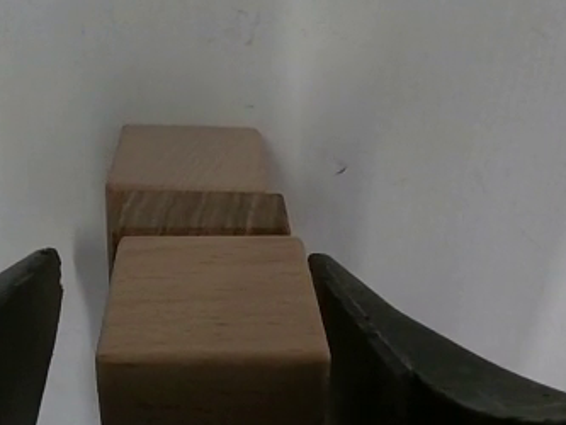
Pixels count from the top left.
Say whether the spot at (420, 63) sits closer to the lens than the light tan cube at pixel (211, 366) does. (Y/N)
N.
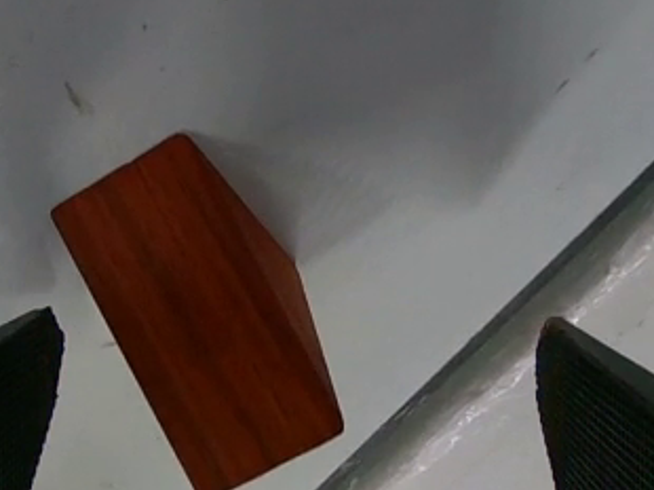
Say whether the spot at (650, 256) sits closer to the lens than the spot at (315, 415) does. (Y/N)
N.
